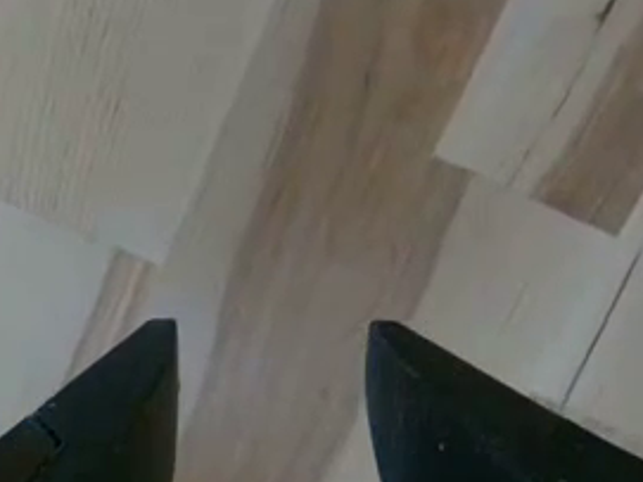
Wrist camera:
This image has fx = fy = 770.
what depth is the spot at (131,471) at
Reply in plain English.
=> The range from the camera to the spot at (131,471) is 7.1 centimeters.
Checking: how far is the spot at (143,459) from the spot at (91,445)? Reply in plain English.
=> Measured in 3D, the distance from the spot at (143,459) to the spot at (91,445) is 1.1 centimeters.
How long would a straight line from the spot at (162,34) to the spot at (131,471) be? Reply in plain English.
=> The 3D distance between the spot at (162,34) and the spot at (131,471) comes to 11.6 centimeters.
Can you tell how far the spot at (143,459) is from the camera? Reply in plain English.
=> Seen from the camera, the spot at (143,459) lies at a depth of 7.7 centimeters.
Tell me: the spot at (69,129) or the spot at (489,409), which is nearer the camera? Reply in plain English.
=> Looking at the spot at (69,129) and the spot at (489,409), the camera sits closer to the spot at (489,409).
